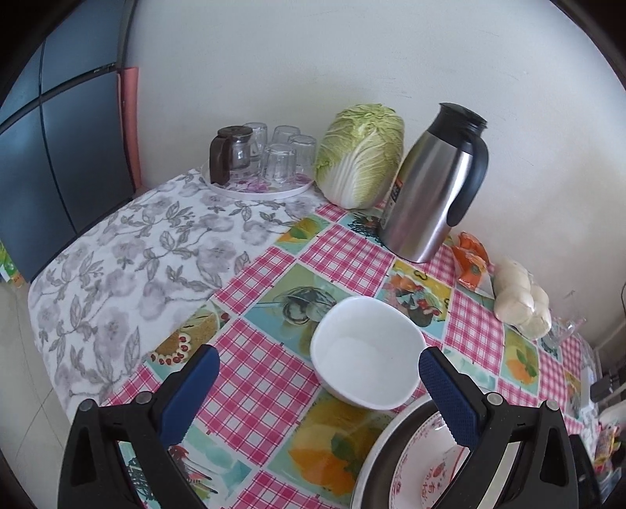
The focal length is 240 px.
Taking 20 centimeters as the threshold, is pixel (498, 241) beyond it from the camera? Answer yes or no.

yes

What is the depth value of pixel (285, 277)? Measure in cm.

32.7 centimeters

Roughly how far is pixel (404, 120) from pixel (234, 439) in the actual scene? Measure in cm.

60.6 centimeters

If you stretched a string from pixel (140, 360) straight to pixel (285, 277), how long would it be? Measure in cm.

22.0 centimeters

